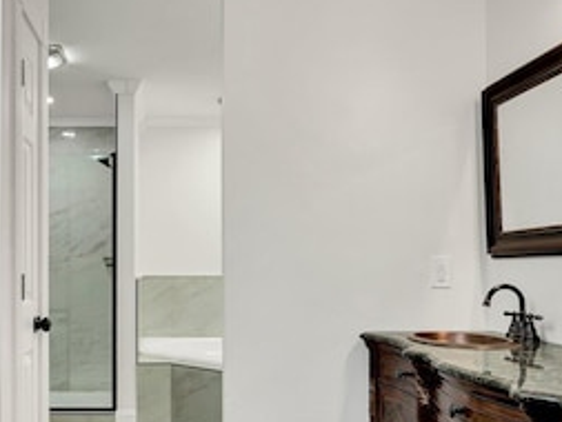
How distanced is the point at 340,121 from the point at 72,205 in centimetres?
296

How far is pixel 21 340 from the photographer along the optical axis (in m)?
2.26

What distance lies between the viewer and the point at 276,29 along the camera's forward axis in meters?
2.97

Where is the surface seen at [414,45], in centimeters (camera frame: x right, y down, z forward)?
(54, -69, 309)

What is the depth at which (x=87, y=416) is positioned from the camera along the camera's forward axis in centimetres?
485

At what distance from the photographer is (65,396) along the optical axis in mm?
4924

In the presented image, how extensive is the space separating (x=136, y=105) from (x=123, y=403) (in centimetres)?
229

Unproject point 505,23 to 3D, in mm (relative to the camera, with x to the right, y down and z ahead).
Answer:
(864, -741, 2992)

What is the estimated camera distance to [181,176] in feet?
20.1

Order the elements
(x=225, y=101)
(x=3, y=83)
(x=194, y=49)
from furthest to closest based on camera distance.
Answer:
(x=194, y=49) → (x=225, y=101) → (x=3, y=83)

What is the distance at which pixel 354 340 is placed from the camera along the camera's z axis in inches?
115

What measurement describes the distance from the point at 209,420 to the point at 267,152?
2488 mm

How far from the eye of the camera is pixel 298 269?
291cm

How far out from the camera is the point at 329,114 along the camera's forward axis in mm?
2996

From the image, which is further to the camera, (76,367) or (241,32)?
(76,367)

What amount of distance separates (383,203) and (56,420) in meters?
3.26

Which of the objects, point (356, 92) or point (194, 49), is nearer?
point (356, 92)

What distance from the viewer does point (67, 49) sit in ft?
13.6

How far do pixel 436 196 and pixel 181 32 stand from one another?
1.82 m

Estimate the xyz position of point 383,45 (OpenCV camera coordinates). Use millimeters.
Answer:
(406, -695, 3064)

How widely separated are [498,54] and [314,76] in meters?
0.74

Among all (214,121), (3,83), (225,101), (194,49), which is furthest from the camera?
(214,121)

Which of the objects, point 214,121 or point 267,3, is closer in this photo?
point 267,3
